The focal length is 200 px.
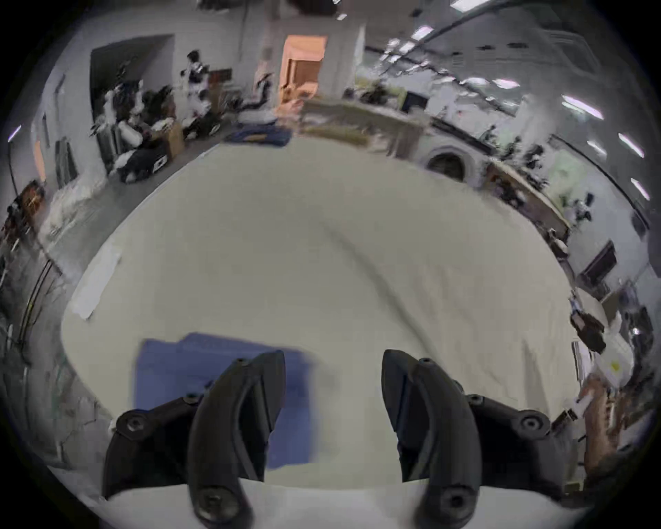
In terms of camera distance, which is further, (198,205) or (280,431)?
(198,205)

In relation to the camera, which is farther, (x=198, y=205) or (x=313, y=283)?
(x=198, y=205)

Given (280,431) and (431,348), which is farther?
(431,348)

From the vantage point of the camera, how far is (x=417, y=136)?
1090 millimetres

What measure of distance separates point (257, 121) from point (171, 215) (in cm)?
343.6

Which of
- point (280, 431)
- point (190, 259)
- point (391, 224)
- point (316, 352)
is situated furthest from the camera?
point (391, 224)

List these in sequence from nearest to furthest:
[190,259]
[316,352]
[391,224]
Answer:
[316,352] → [190,259] → [391,224]

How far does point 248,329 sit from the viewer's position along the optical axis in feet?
0.789

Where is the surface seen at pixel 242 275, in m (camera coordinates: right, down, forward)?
(-0.139, 0.017, 0.290)

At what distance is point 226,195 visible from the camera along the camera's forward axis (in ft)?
1.346

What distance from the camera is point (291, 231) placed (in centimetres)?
36.9

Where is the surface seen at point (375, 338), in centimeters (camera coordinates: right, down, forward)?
(6.5, 10.7, 26.7)

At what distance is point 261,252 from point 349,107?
1282 millimetres

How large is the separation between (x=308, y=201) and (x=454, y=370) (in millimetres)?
453

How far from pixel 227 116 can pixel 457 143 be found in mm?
4056

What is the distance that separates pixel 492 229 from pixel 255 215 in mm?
793

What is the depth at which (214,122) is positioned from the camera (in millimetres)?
2226

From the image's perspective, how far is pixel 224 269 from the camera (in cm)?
29.0

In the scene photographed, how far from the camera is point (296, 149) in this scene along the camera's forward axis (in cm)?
66.5

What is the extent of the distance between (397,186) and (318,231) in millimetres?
386

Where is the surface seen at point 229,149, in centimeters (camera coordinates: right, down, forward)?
(-38.7, -44.1, 59.9)

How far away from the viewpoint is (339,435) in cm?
17.8

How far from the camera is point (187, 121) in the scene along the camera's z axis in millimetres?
1972
